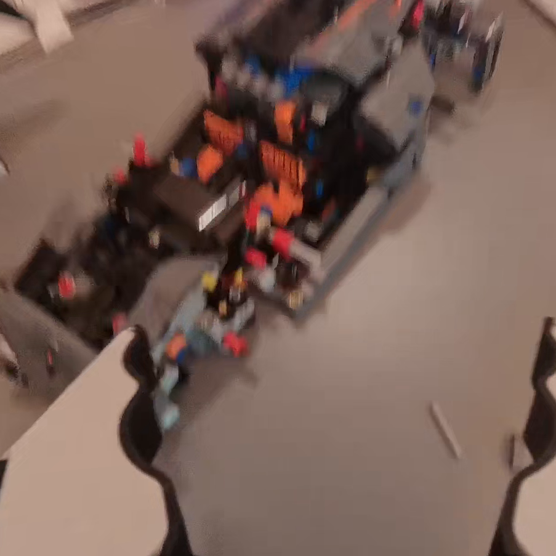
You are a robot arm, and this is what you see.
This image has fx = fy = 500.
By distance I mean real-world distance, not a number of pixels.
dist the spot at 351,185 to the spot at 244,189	6 cm
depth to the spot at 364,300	23 cm
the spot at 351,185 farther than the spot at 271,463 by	5 cm
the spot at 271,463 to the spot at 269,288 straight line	8 cm
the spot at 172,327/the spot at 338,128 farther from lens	the spot at 338,128
